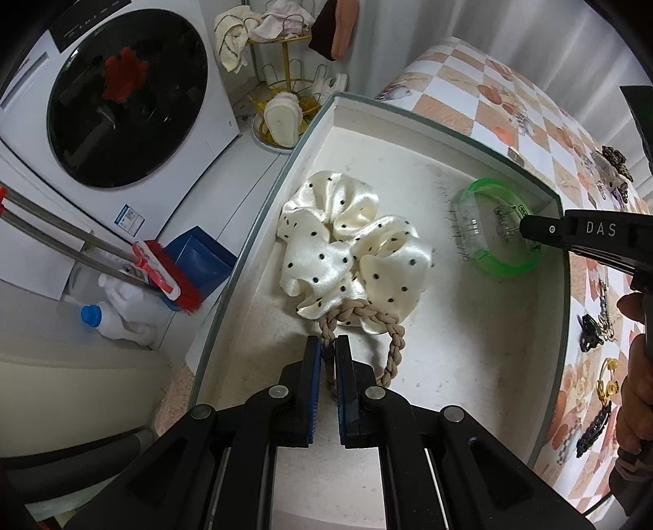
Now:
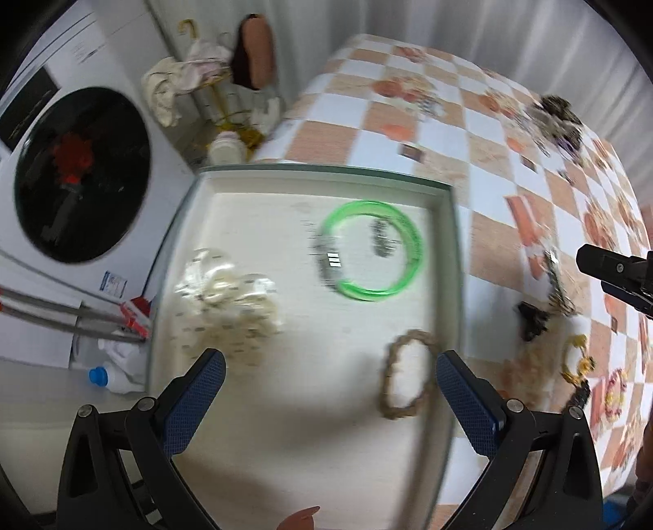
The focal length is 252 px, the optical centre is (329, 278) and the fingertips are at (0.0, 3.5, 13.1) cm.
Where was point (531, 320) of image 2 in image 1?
[590, 334]
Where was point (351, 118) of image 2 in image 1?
[465, 108]
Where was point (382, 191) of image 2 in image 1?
[505, 181]
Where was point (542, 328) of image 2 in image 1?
[598, 342]
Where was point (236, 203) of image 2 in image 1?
[361, 143]
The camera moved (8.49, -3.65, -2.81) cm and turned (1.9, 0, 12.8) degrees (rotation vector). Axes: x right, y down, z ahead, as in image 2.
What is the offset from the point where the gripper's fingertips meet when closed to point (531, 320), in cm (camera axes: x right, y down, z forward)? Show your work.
In image 1: (590, 334)
Lens distortion: too large to triangulate
Estimated depth: about 16.6 cm
Right of the camera: about 17.7 cm
Down from the camera: about 3.7 cm
Offset = (right, down, depth) - fingertips = (17.7, 3.7, 16.6) - (0.0, 3.5, 13.1) = (17.7, 0.2, 3.5) cm
Between the fingers? no
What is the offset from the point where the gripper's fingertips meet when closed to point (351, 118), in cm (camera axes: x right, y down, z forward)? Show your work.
In image 1: (465, 108)
Lens distortion: too large to triangulate
Estimated depth: about 24.4 cm
Right of the camera: about 2.5 cm
Down from the camera: about -18.2 cm
Offset = (right, down, depth) - fingertips = (2.5, -18.2, 24.4) - (0.0, 3.5, 13.1) = (2.5, -21.7, 11.3) cm
Between the fingers? no
